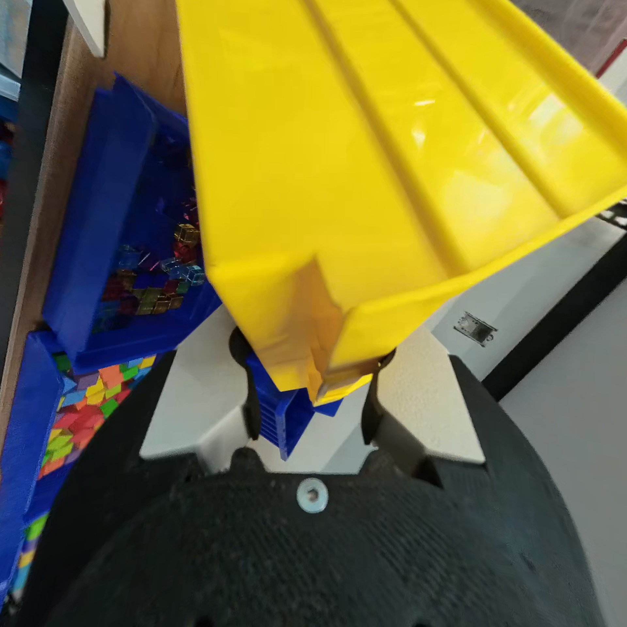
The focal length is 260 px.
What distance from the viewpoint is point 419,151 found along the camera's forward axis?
59mm

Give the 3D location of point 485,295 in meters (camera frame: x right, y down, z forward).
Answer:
(0.446, -0.048, 0.681)

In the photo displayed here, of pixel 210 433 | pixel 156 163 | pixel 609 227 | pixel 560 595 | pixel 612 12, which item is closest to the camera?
pixel 560 595

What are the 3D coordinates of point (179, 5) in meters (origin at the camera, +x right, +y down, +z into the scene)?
(-0.042, -0.096, 0.082)

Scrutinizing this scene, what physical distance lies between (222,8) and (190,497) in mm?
131

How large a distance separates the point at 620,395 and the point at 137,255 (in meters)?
0.810

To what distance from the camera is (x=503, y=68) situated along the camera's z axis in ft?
0.220

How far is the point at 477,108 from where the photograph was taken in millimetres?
63

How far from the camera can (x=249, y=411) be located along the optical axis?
0.072m

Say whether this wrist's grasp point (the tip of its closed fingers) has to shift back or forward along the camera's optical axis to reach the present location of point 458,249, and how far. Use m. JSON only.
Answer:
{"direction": "back", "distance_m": 0.102}

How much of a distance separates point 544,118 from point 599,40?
2.216 ft

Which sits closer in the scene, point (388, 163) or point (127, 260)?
point (388, 163)

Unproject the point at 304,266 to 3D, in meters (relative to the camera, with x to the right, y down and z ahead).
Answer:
(-0.002, -0.010, 0.055)

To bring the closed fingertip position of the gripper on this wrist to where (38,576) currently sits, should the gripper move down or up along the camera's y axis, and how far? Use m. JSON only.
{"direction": "down", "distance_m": 0.058}

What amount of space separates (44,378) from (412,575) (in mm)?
423

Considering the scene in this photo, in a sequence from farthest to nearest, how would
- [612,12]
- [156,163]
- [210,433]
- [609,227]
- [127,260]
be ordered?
1. [609,227]
2. [612,12]
3. [127,260]
4. [156,163]
5. [210,433]

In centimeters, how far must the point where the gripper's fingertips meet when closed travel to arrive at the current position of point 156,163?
30.3

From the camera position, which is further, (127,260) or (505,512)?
(127,260)

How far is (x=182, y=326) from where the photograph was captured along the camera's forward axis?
466mm

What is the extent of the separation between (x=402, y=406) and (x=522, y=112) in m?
0.077

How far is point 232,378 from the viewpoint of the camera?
0.080 m

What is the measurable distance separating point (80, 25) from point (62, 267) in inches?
9.52

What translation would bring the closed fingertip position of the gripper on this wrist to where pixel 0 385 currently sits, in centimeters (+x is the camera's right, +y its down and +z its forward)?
(-40.8, 10.8, 19.1)

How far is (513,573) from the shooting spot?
0.134 feet

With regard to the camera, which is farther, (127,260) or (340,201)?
(127,260)

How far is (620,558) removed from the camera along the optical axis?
0.371 m

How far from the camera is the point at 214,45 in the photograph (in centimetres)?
7.3
